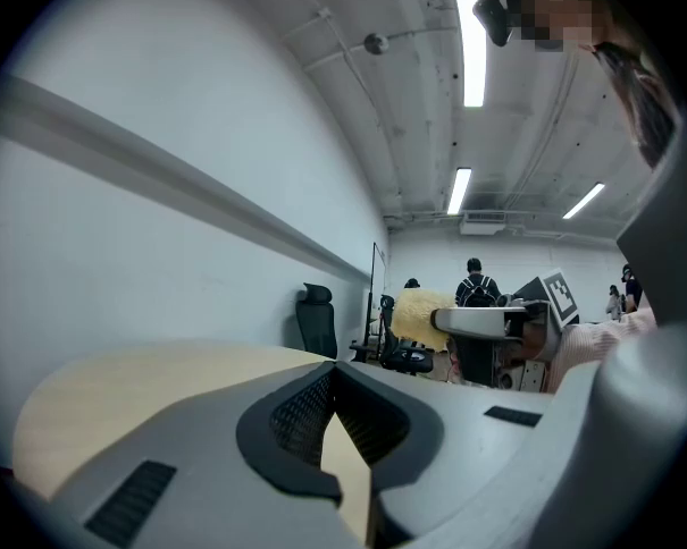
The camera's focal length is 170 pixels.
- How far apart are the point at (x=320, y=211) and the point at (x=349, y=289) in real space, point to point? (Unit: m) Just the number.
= 1.10
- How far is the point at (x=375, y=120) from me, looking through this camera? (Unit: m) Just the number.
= 1.51
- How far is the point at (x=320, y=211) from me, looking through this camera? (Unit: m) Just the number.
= 1.30
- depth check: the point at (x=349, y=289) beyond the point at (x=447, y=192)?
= No.
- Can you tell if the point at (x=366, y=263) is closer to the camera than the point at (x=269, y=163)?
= No.
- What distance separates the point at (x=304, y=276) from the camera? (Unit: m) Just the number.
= 1.34
